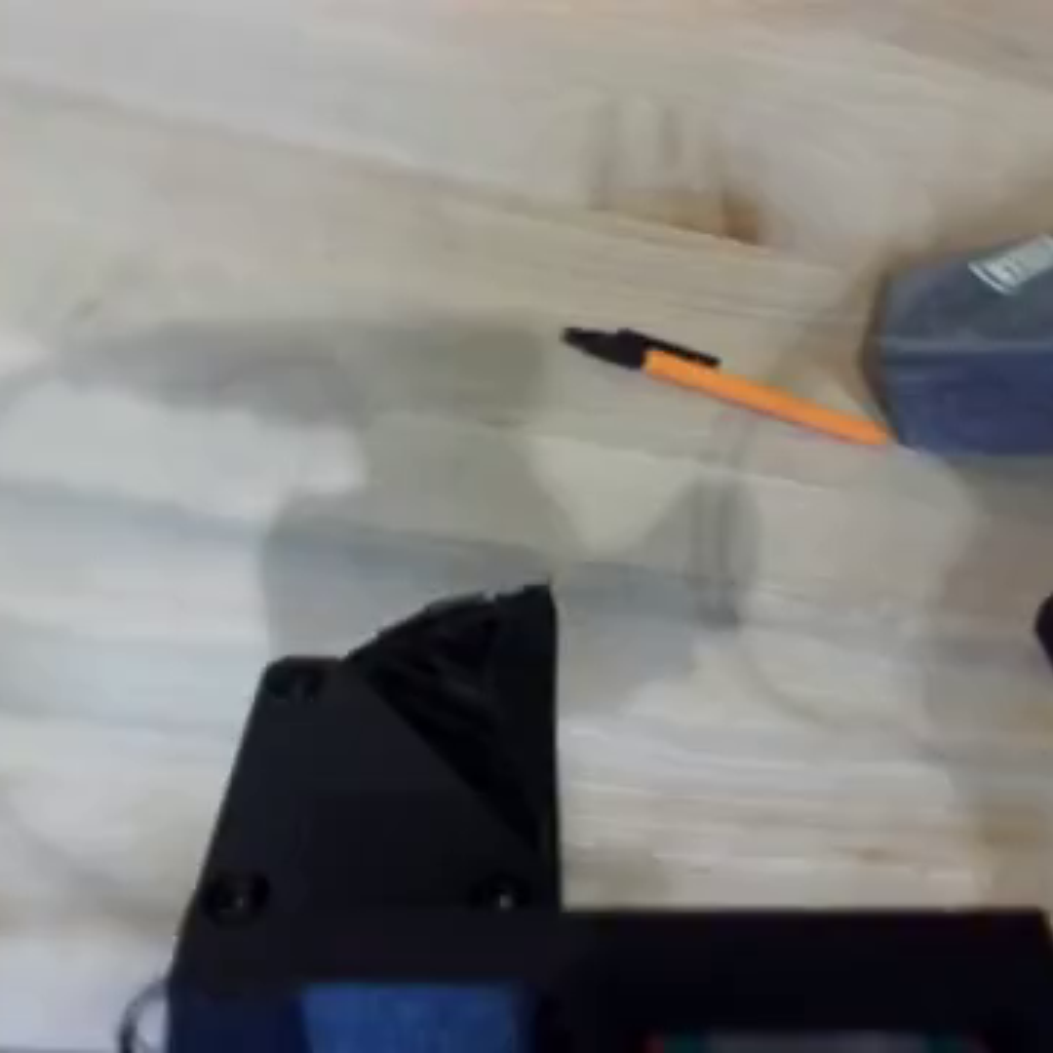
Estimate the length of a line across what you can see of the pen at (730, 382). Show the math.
Actual span ≈ 14.3 cm
Endpoints: (568, 329), (884, 433)
Span in the image = √((884 − 568)² + (433 − 329)²) = 333 px
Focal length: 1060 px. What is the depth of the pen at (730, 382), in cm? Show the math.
Distance from the camera = focal length × actual span ÷ span in the image = 1060 × 14.3 ÷ 333 = 45.5 cm
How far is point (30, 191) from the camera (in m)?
0.373
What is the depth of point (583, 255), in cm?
42.0
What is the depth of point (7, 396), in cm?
37.9
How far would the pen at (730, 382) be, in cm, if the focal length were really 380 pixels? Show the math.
Distance from the camera = focal length × actual span ÷ span in the image = 380 × 14.3 ÷ 333 = 16.3 cm
